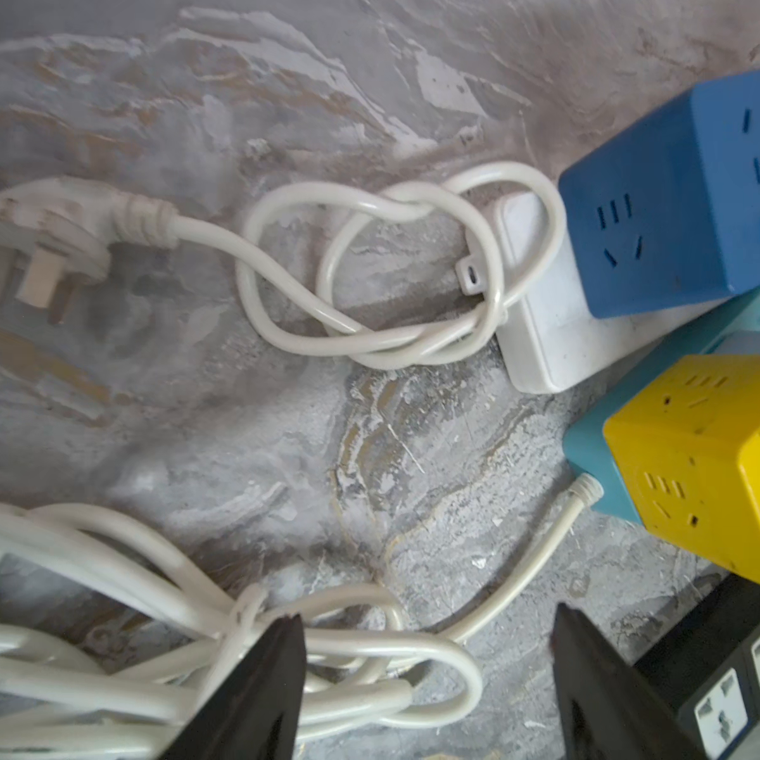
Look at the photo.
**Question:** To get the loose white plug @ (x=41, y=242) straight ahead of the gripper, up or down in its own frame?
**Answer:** You'd move up.

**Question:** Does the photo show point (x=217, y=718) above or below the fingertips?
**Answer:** In the photo, point (x=217, y=718) is below the fingertips.

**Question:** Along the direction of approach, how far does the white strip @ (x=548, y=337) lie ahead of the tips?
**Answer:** Roughly 10.3 cm.

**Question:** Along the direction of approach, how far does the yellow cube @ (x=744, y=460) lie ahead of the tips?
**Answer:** Roughly 4.6 cm.

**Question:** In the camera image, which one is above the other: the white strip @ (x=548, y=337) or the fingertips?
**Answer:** The white strip @ (x=548, y=337) appears above the fingertips in the camera image.

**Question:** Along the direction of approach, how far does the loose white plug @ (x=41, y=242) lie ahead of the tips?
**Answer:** Roughly 5.7 cm.

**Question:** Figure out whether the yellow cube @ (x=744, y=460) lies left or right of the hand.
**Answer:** Right, that's it.

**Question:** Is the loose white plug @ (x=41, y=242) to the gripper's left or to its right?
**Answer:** Left, judging by the image.

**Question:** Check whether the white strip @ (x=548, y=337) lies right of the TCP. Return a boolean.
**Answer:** True

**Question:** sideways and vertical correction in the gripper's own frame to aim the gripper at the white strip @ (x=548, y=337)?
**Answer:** It's 4.9 cm right and 2.6 cm up in the gripper's frame.

